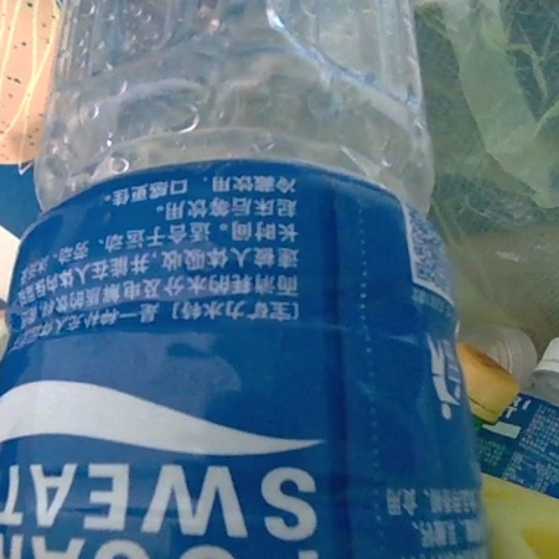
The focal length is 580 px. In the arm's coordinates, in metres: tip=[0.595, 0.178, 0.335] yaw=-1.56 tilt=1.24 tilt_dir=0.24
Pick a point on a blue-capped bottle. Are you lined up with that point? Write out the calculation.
Blue-capped bottle: pixel (228, 454)
Going straight down, the gripper lands at: (225, 495)
Error right in the picture ≈ 0.024 m
Error up in the picture ≈ -0.012 m (as if seen from straight overhead; perspective puts the point's pixel above the landing spot)
Picture right, in the arm's axes = (cos(yaw), sin(yaw)) = (cos(-1.56), sin(-1.56)) = (0.011, -1.000)
Picture up, in the arm's axes = (-sin(yaw), cos(yaw)) = (1.000, 0.011)
Move = error right · picture right + error up · picture up = 0.024 · (0.011, -1.000) + (-0.012) · (1.000, 0.011) = (-0.012, -0.024) m
Goal = tip + move = (0.595, 0.178) + (-0.012, -0.024) = (0.583, 0.154) m
Distance to move = √((-0.012)² + (-0.024)²) = 0.027 m
Lined up (within 0.02 m)? 0.027 ≥ 0.02, so no
